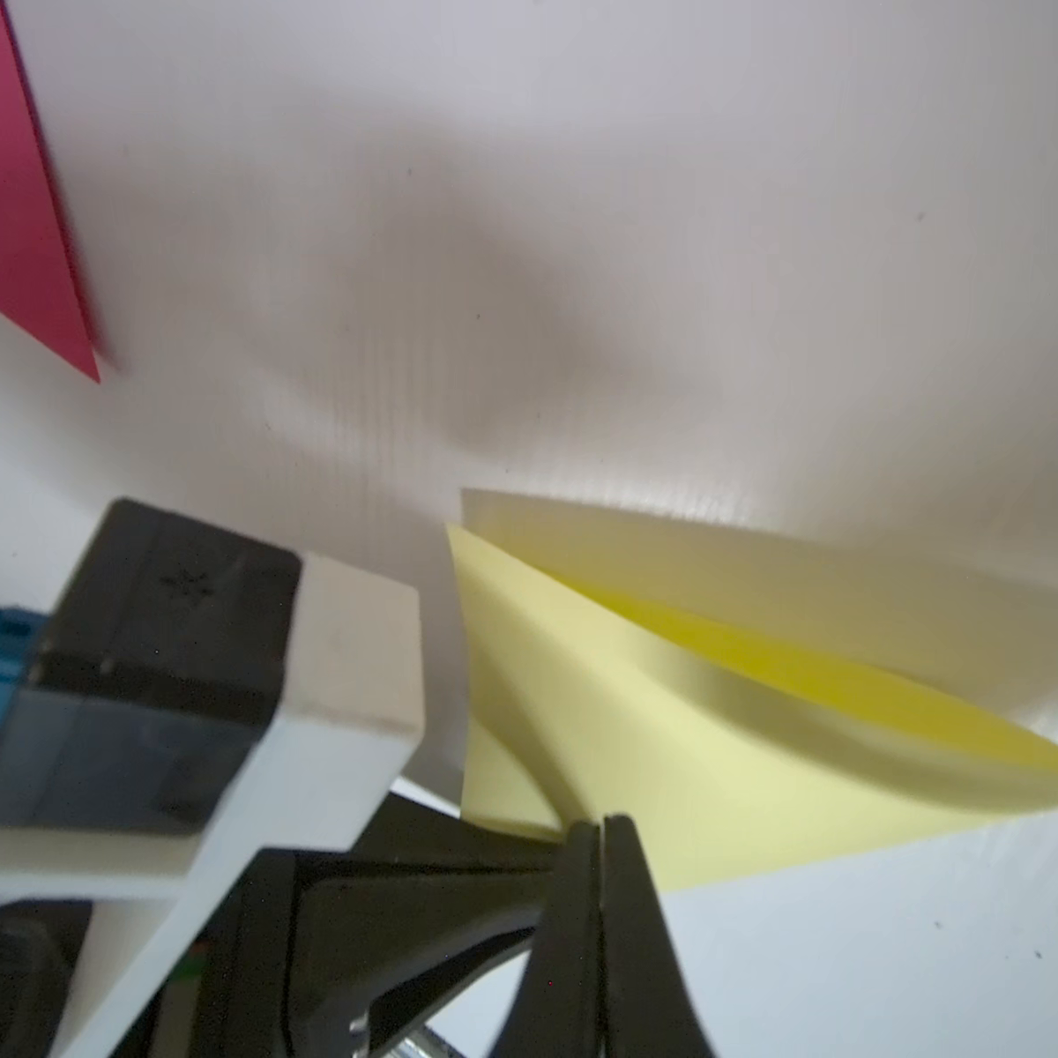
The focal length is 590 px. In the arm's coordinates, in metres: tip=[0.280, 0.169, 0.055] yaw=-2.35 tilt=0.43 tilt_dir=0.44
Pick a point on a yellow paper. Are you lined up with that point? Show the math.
Yellow paper: at (772, 755)
Going straight down, the gripper lands at: (676, 696)
Error right in the picture ~ 0.022 m
Error up in the picture ~ -0.008 m
Picture right, in the arm's axes = (cos(yaw), sin(yaw)) = (cos(-2.35), sin(-2.35)) = (-0.703, -0.711)
Picture up, in the arm's axes = (-sin(yaw), cos(yaw)) = (0.711, -0.703)
Move = error right * picture right + error up * picture up = 0.022 * (-0.703, -0.711) + (-0.008) * (0.711, -0.703) = (-0.021, -0.010) m
Target = tip + move = (0.280, 0.169) + (-0.021, -0.010) = (0.259, 0.159) m
Length of the move = sqrt((-0.021)**2 + (-0.010)**2) = 0.023 m
Lined up (within 0.02 m)? 0.023 >= 0.02, so no
